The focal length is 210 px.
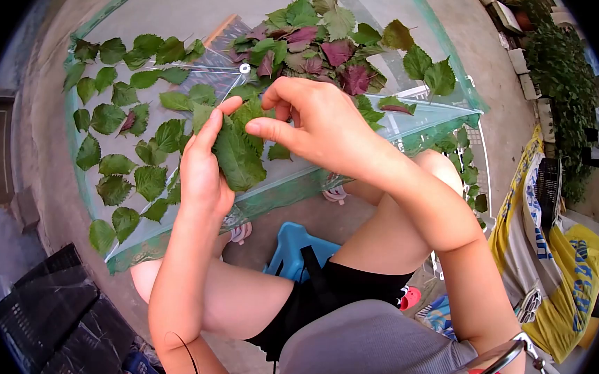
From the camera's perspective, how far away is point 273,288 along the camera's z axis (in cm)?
41.9

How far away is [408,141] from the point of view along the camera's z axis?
258 mm

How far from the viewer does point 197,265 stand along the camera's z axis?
0.208 m

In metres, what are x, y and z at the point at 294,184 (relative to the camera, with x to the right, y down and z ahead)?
(-0.006, -0.003, 0.261)

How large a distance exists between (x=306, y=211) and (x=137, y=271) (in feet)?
2.036

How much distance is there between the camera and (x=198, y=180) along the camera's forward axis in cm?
19.0

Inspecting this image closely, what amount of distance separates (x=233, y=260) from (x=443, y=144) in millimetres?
856

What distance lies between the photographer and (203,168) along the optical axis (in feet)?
0.625

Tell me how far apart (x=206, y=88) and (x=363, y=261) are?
498 mm

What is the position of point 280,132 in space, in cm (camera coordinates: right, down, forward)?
(-1.7, -5.0, 19.1)

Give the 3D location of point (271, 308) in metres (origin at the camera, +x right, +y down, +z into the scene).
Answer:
(-0.058, 0.248, 0.384)

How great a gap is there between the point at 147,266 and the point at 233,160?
0.702 ft

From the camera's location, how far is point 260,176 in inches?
9.61

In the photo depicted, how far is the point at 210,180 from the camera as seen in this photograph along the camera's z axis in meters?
0.195

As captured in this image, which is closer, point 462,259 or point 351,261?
point 462,259

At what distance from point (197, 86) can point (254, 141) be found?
0.982 ft

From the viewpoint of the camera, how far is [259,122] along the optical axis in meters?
0.192

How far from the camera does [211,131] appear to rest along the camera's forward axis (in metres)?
0.200

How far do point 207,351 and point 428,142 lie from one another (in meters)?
0.753
